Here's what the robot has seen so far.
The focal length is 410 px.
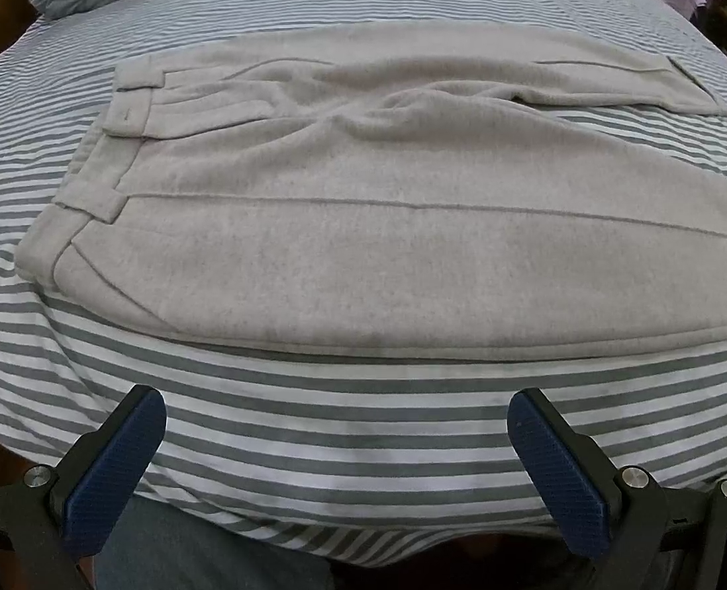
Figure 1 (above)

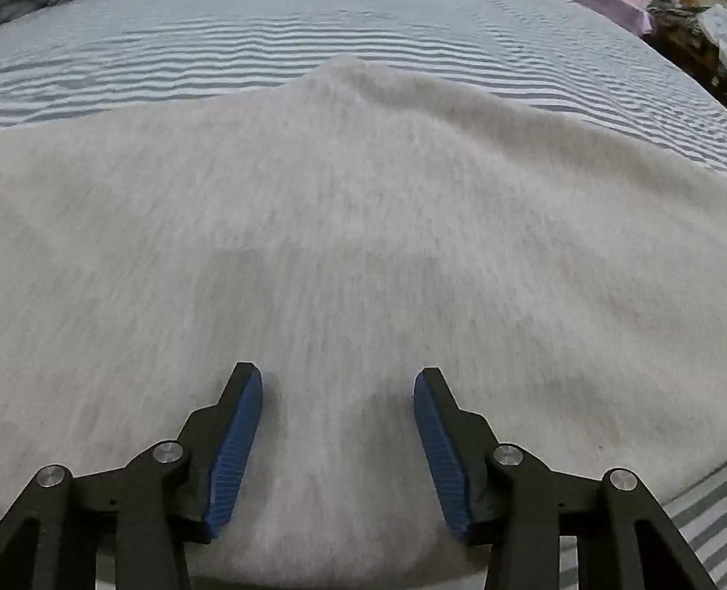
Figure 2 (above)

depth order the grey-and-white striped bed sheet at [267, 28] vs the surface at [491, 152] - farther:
the grey-and-white striped bed sheet at [267, 28]
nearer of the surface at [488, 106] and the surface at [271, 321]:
the surface at [271, 321]
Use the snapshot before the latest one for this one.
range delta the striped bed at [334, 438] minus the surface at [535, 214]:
-6.0 centimetres
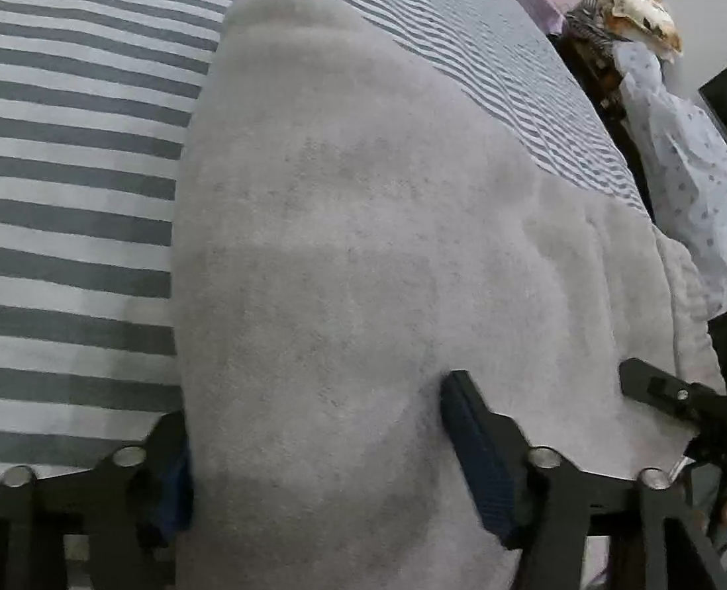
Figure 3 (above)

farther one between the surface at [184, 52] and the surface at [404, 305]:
the surface at [184, 52]
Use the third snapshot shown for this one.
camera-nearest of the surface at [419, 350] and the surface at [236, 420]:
the surface at [236, 420]
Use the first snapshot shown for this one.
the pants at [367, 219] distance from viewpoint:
28.1 centimetres
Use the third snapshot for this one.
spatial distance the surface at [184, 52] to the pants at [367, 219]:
12.8 centimetres
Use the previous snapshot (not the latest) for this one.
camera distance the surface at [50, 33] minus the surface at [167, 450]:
27.5 centimetres
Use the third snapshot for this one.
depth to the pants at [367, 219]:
11.9 centimetres
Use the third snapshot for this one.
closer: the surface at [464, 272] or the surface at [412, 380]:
the surface at [412, 380]
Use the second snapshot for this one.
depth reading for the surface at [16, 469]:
9.0 centimetres
